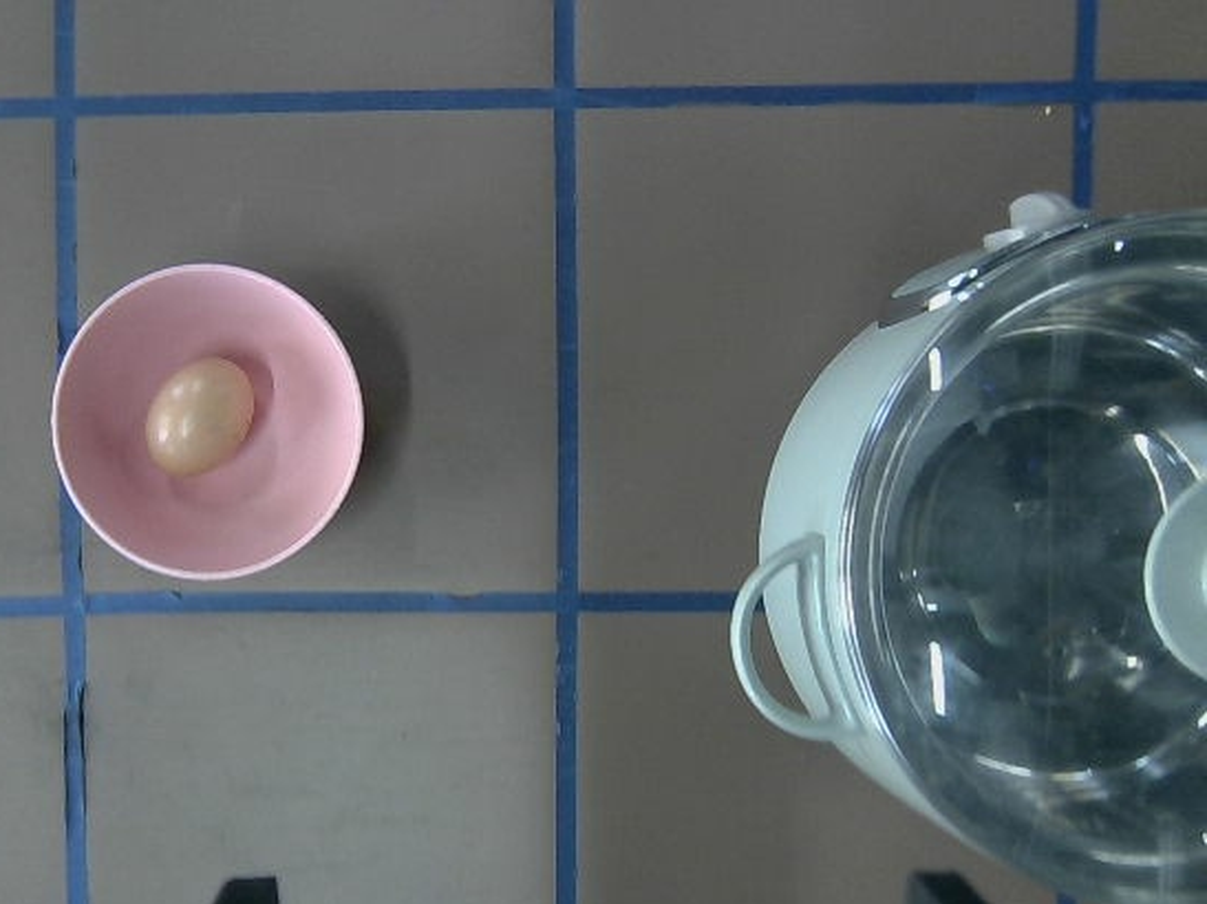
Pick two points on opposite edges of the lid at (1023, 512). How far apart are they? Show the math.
Real span ~ 21.7 cm
Edges: (1023, 252), (1023, 867)
Apparent span = 867 - 252 = 615 px
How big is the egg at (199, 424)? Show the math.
Real span ~ 5.1 cm
Edges: (199, 360), (199, 472)
Apparent span = 472 - 360 = 112 px
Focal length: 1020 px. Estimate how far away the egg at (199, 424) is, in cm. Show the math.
Distance = focal length * real span / apparent span = 1020 * 5.1 / 112 = 46.4 cm
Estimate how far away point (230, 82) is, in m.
0.486
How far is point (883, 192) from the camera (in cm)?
47.9
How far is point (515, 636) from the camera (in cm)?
49.1
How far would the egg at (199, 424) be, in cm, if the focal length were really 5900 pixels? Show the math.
Distance = focal length * real span / apparent span = 5900 * 5.1 / 112 = 268.7 cm
